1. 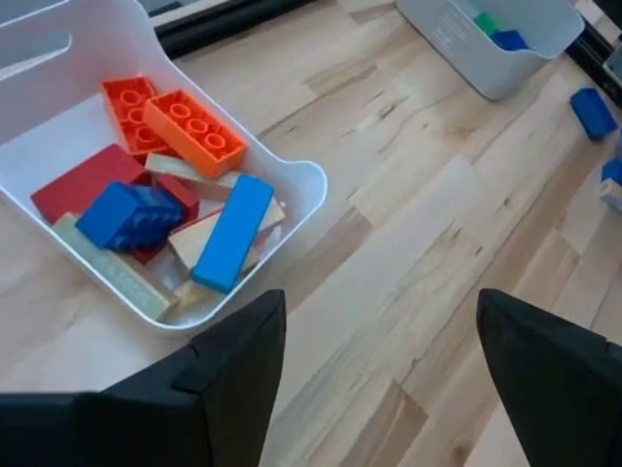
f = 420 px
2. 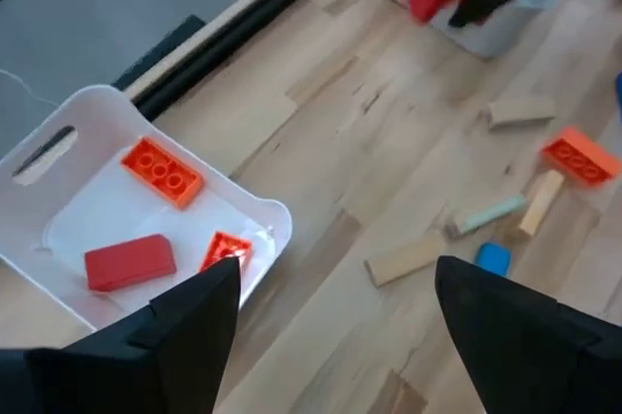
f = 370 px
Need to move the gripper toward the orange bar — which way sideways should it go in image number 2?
right

